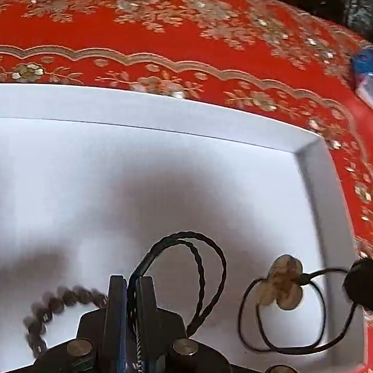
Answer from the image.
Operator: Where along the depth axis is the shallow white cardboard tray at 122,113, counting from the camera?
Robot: 23.3 cm.
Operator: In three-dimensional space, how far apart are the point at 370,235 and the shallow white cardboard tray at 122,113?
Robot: 28.2 cm.
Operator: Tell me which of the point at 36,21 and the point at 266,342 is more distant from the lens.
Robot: The point at 36,21.
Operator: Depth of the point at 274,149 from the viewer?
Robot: 29.4 cm.
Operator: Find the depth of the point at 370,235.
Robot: 30.2 cm.
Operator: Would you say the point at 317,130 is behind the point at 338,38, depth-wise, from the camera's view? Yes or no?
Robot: No.
